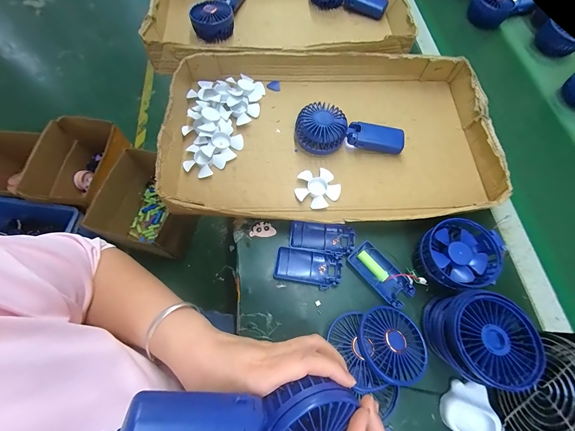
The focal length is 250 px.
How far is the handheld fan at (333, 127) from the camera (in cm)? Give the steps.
Edges: (294, 129), (403, 130)
Physical size ≈ 18.6 cm
Size in the image = √((403 − 294)² + (130 − 129)²) = 109 px
Depth = focal length × physical size / size in the image = 250 × 18.6 / 109 = 42.7 cm
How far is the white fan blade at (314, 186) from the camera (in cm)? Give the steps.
Edges: (294, 189), (341, 189)
Physical size ≈ 7.6 cm
Size in the image = 341 − 294 = 47 px
Depth = focal length × physical size / size in the image = 250 × 7.6 / 47 = 40.4 cm
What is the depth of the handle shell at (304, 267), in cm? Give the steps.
Edges: (275, 262), (341, 275)
Physical size ≈ 9.5 cm
Size in the image = √((341 − 275)² + (275 − 262)²) = 67 px
Depth = focal length × physical size / size in the image = 250 × 9.5 / 67 = 35.4 cm
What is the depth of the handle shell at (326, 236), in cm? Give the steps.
Edges: (289, 236), (355, 241)
Physical size ≈ 9.7 cm
Size in the image = √((355 − 289)² + (241 − 236)²) = 66 px
Depth = focal length × physical size / size in the image = 250 × 9.7 / 66 = 36.7 cm
